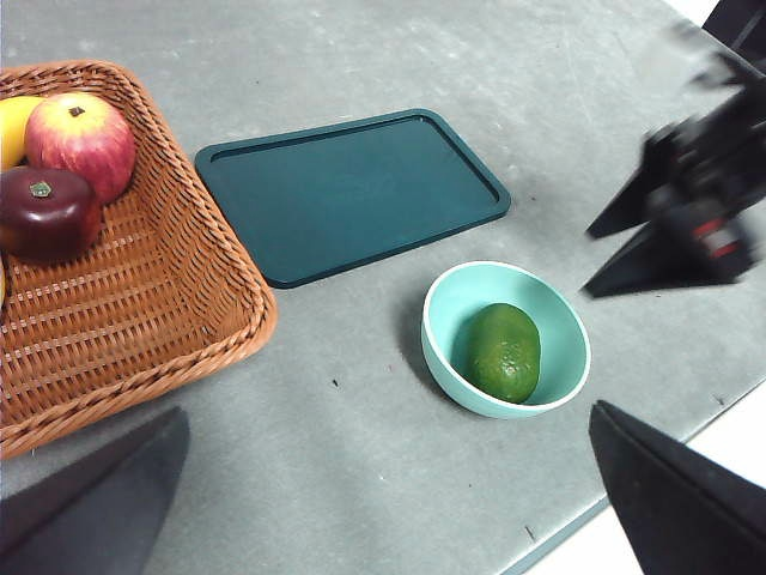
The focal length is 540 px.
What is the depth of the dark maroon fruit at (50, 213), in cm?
34.1
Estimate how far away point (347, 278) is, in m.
0.44
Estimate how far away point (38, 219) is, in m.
0.33
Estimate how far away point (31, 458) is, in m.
0.31
